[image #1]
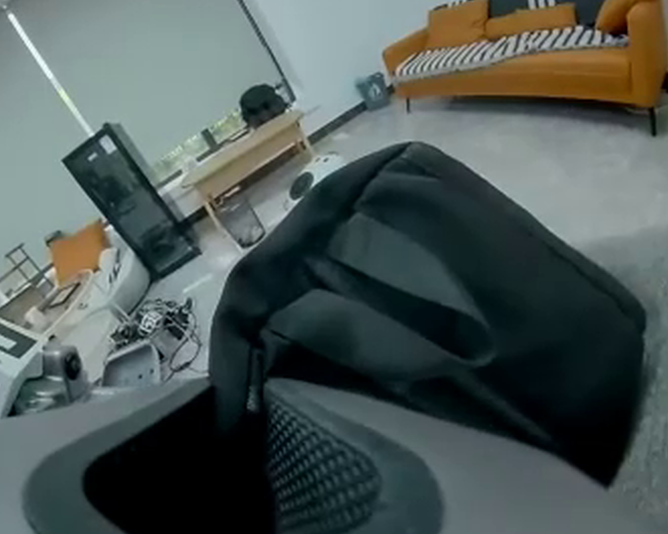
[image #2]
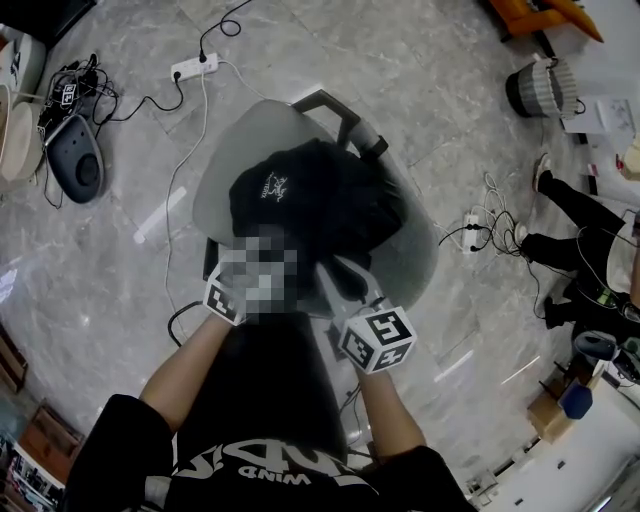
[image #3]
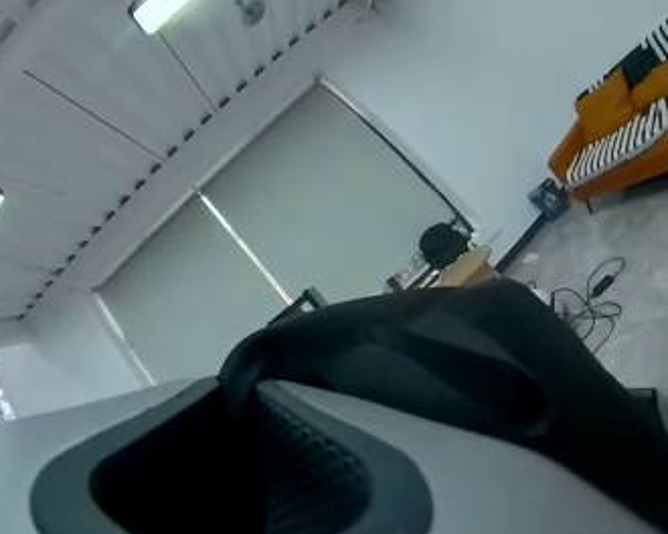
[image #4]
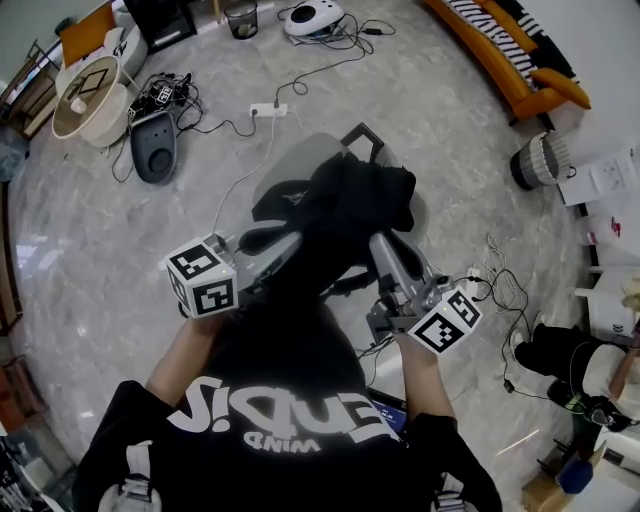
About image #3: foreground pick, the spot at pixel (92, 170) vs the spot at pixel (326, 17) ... The spot at pixel (92, 170)
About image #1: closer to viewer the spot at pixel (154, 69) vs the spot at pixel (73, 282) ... The spot at pixel (73, 282)
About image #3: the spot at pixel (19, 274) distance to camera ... 1.9 meters
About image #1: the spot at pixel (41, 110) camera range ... 1.5 meters
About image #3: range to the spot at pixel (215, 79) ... 2.2 meters
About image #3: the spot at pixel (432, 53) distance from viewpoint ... 2.6 meters
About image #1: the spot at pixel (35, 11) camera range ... 1.1 meters
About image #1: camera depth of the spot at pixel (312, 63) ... 2.3 meters
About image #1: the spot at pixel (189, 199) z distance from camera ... 2.3 meters
